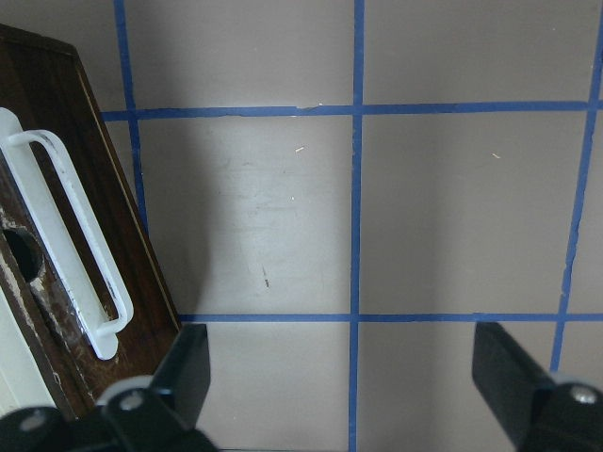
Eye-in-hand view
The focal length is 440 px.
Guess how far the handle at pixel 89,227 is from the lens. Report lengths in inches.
approx. 12.8 inches
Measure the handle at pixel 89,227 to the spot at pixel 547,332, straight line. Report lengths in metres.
approx. 0.493 metres
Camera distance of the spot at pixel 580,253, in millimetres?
approx. 485 millimetres
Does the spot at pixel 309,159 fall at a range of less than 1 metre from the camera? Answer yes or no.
yes
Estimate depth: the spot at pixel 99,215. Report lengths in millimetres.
approx. 412 millimetres
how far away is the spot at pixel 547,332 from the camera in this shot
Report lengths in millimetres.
approx. 511 millimetres
